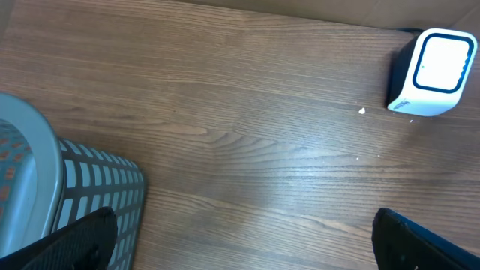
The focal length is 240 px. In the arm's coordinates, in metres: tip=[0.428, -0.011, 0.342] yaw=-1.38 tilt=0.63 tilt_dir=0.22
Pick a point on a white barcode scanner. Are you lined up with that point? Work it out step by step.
White barcode scanner: pixel (432, 64)
Spot straight below the gripper: (244, 187)
Offset right in the image ≈ 0.293 m
Offset up in the image ≈ 0.195 m
Image right, in the arm's axes = (cos(yaw), sin(yaw)) = (cos(-1.38), sin(-1.38)) = (0.190, -0.982)
Image up, in the arm's axes = (-sin(yaw), cos(yaw)) = (0.982, 0.190)
Move = offset right · image right + offset up · image up = 0.293 · (0.190, -0.982) + 0.195 · (0.982, 0.190) = (0.247, -0.251) m
Target = tip + move = (0.428, -0.011) + (0.247, -0.251) = (0.675, -0.262) m
Distance to move = √(0.247² + (-0.251)²) = 0.352 m
Lined up (within 0.02 m)? 0.352 ≥ 0.02, so no
